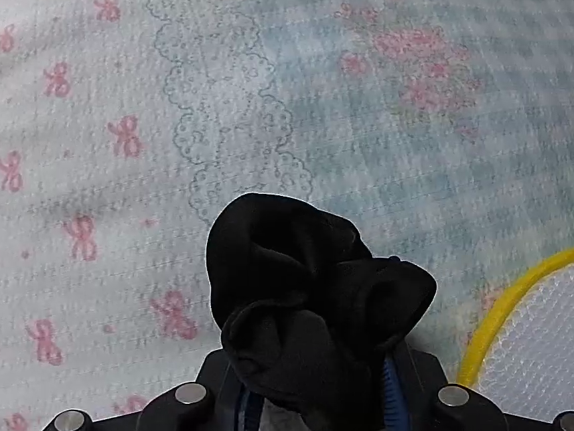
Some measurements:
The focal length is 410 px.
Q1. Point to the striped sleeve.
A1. no striped sleeve visible

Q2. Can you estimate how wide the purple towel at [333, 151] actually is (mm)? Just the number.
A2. not found

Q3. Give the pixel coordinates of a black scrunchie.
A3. [310, 304]

